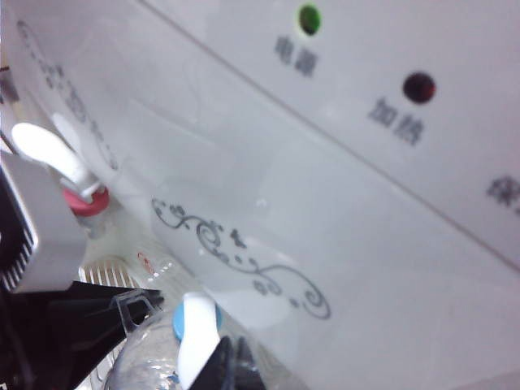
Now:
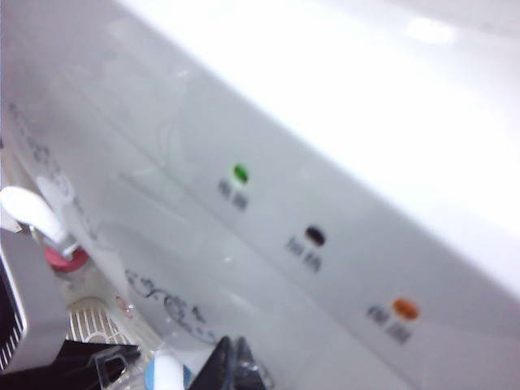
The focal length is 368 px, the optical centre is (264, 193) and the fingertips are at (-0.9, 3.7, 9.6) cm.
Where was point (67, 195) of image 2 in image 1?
[84, 122]
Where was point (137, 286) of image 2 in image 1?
[165, 216]
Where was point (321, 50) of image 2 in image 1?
out of view
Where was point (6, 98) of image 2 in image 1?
[11, 13]
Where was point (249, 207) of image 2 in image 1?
[320, 66]
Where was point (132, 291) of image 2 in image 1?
[159, 223]
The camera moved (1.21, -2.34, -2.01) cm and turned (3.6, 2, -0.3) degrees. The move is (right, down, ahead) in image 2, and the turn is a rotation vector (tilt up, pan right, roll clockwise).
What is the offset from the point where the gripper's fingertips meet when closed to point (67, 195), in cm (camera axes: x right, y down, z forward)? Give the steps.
In image 1: (84, 122)
Lens distortion: small
Corrected for the turn = (84, 122) rotated by (-3.6, -2, 0.3) degrees = (70, 144)
Shift in y = 144 - 195 = -51 px
Pixels from centre = 144 - 193 = -49 px
Depth = (focal length * move down - pixels from centre * move ahead) / shift = (368 * (-2.34) - (-49) * (-2.01)) / (-51) = (-861.12 - 98.49) / (-51) = -959.61 / (-51) = 18.8 cm
Right of the camera = (x - centre x) * depth / focal length = (67 - 264) * 18.8 / 368 = -10.1 cm
Down from the camera = (y - centre y) * depth / focal length = (195 - 193) * 18.8 / 368 = 0.1 cm
From the fingertips = (right, down, depth) - fingertips = (-10.1, 0.1, 18.8) - (-0.9, 3.7, 9.6) = (-9.2, -3.6, 9.2) cm
Would the fingertips close on that exact spot? no
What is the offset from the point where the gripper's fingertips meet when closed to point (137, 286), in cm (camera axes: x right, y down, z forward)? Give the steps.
In image 1: (165, 216)
Lens distortion: small
Corrected for the turn = (165, 216) rotated by (-3.6, -2, 0.3) degrees = (150, 239)
Shift in y = 239 - 286 = -47 px
Pixels from centre = 239 - 193 = 46 px
Depth = (focal length * move down - pixels from centre * move ahead) / shift = (368 * (-2.34) - 46 * (-2.01)) / (-47) = (-861.12 - (-92.46)) / (-47) = -768.66 / (-47) = 16.4 cm
Right of the camera = (x - centre x) * depth / focal length = (137 - 264) * 16.4 / 368 = -5.7 cm
Down from the camera = (y - centre y) * depth / focal length = (286 - 193) * 16.4 / 368 = 4.1 cm
From the fingertips = (right, down, depth) - fingertips = (-5.7, 4.1, 16.4) - (-0.9, 3.7, 9.6) = (-4.8, 0.4, 6.8) cm
Would the fingertips close on that exact spot? no
